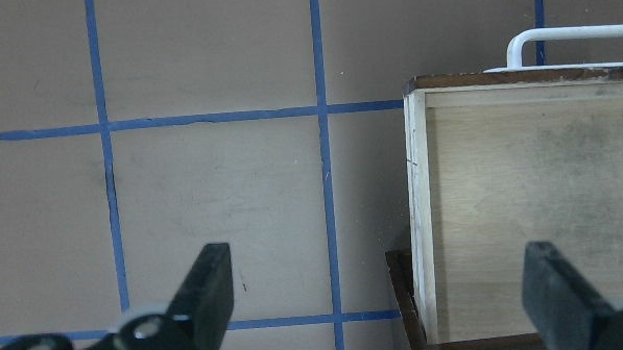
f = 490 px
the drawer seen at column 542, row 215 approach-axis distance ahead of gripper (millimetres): 244
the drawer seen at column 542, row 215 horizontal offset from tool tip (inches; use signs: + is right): +6
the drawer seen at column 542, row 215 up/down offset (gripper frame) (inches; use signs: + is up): -3
